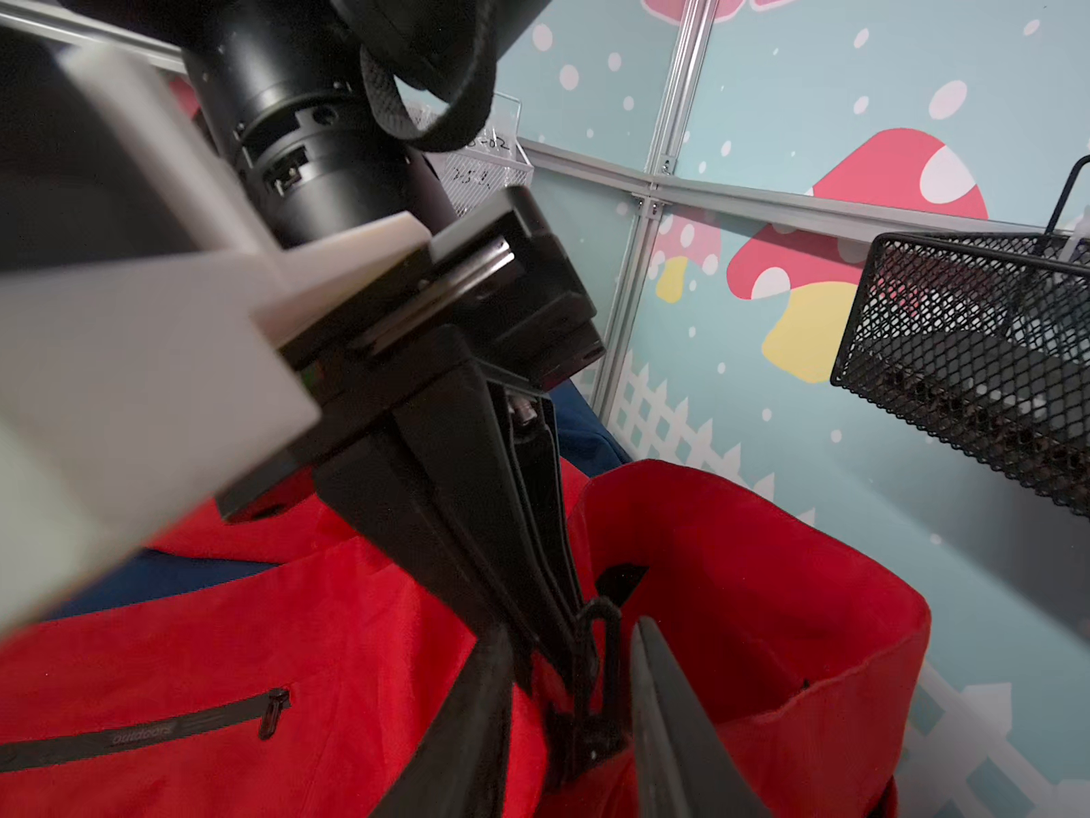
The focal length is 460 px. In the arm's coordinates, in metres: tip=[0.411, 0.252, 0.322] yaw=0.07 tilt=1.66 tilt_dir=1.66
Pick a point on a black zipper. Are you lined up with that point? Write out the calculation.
Black zipper: at (59, 748)
Going straight down, the gripper lands at: (546, 751)
Error right in the image ≈ -0.248 m
Error up in the image ≈ 0.110 m
Image right, in the arm's axes = (cos(yaw), sin(yaw)) = (cos(0.07), sin(0.07)) = (0.998, 0.070)
Image up, in the arm's axes = (-sin(yaw), cos(yaw)) = (-0.070, 0.998)
Move = error right * image right + error up * image up = -0.248 * (0.998, 0.070) + 0.110 * (-0.070, 0.998) = (-0.255, 0.092) m
New position = tip + move = (0.411, 0.252) + (-0.255, 0.092) = (0.156, 0.344) m
Distance to move = sqrt((-0.255)^2 + 0.092^2) = 0.271 m
Lined up (within 0.02 m)? 0.271 >= 0.02, so no
